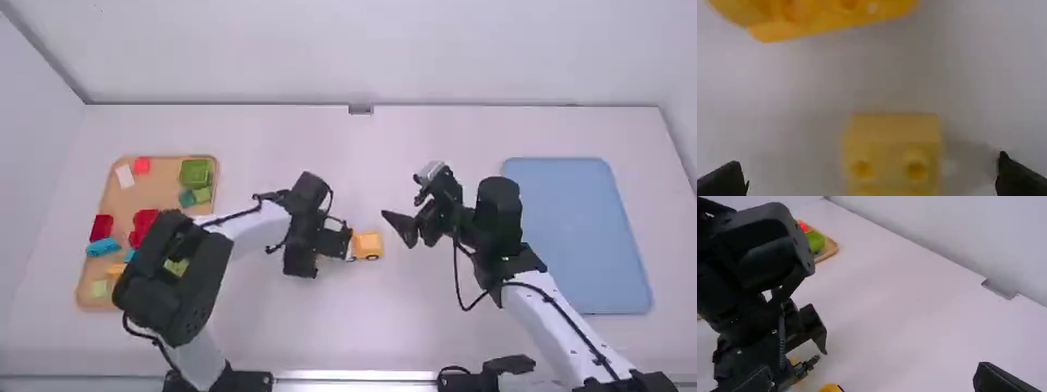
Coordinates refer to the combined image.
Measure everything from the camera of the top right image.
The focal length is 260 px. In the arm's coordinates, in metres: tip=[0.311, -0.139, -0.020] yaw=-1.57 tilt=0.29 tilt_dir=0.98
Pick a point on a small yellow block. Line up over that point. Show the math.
Small yellow block: pixel (893, 176)
Where the gripper would land: (871, 174)
Gap right in the image ~ 0.009 m
Gap up in the image ~ 0.007 m
Image right, in the arm's axes = (cos(yaw), sin(yaw)) = (cos(-1.57), sin(-1.57)) = (0.001, -1.000)
Image up, in the arm's axes = (-sin(yaw), cos(yaw)) = (1.000, 0.001)
Move = gap right * image right + gap up * image up = 0.009 * (0.001, -1.000) + 0.007 * (1.000, 0.001) = (0.007, -0.009) m
Target = tip + move = (0.311, -0.139) + (0.007, -0.009) = (0.318, -0.148) m
Distance to move = sqrt(0.007**2 + (-0.009)**2) = 0.011 m
Lined up already (within 0.02 m)? 0.011 < 0.02, so yes
